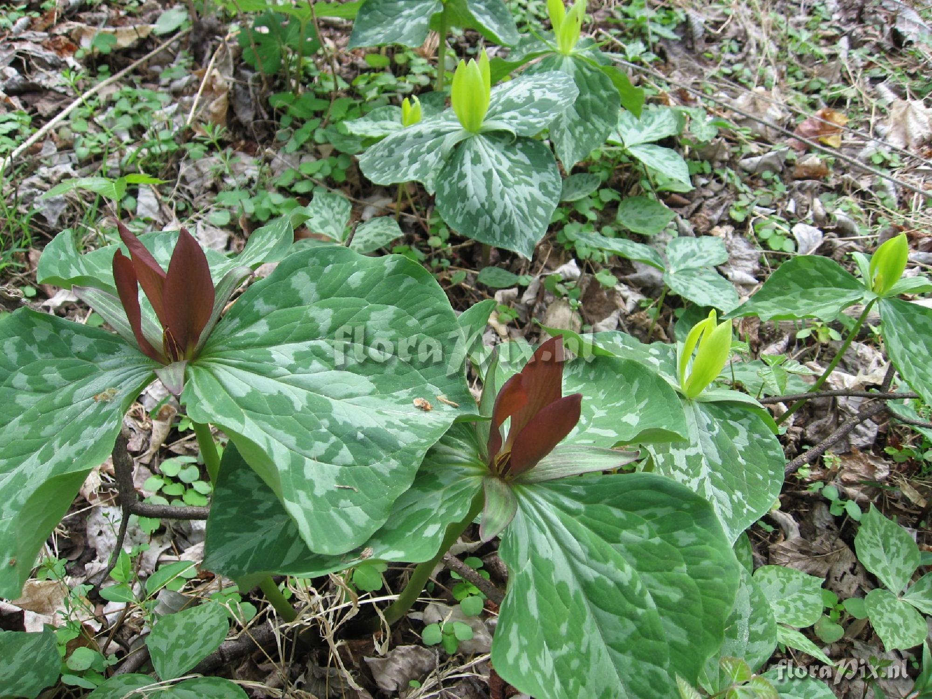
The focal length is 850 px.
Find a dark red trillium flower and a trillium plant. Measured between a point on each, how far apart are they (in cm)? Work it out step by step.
Dark red trillium flower: pixel (166, 293), depth ≈ 29.6 cm
Trillium plant: pixel (483, 154), depth ≈ 48.5 cm
Difference across the image ≈ 14.6 cm
Depth difference = 48.5 - 29.6 = 18.9 cm
Straight-line distance = √(difference across the image² + depth difference²) = √(14.6² + 18.9²) = 23.9 cm
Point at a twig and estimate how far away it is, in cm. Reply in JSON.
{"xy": [836, 394], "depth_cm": 43.4}
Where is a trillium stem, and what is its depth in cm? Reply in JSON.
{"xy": [212, 472], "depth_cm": 33.5}
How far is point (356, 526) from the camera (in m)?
0.283
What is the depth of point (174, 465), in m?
0.451
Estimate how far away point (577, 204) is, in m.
0.598
